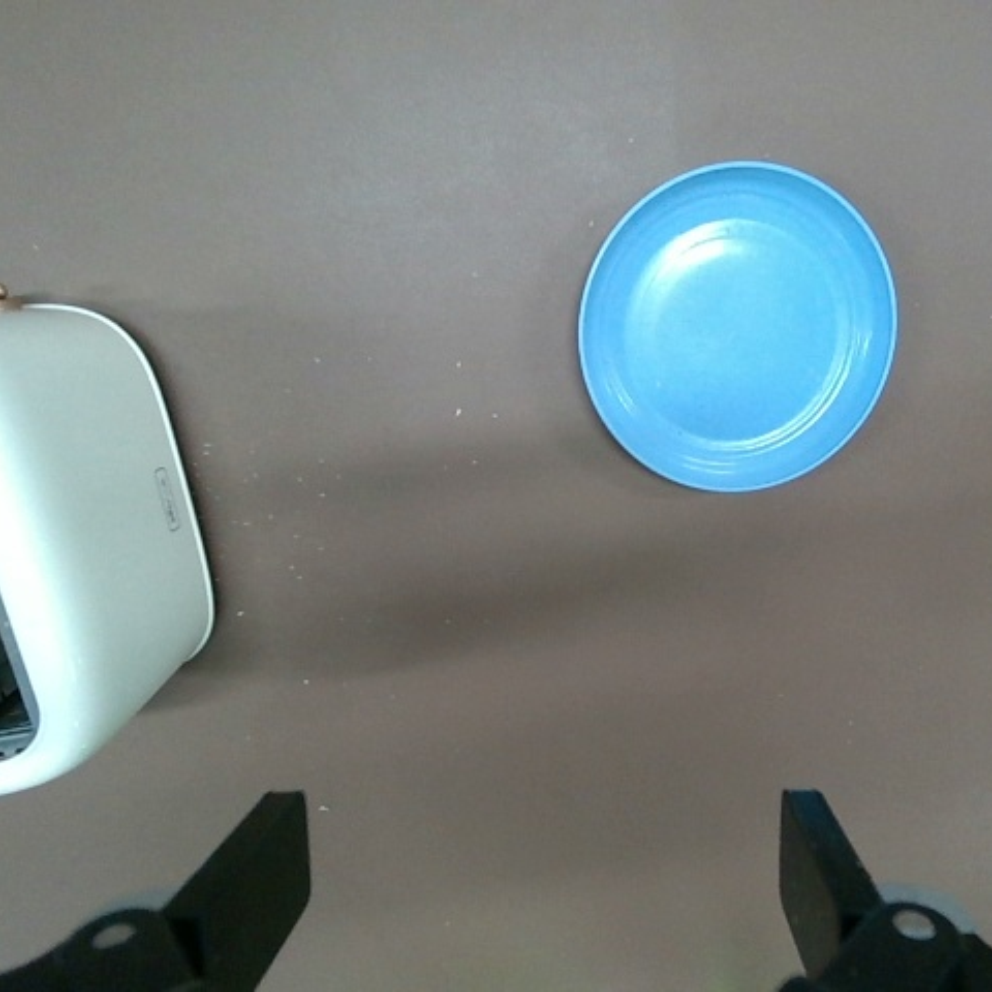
<question>Nudging the toaster so it sits nearer the image's vertical centre line means moving it which way, right or left?</question>
<answer>Right</answer>
<question>For a grab at the centre of this view, which way would the grab be too far relative to the toaster, right or left?</question>
<answer>Right</answer>
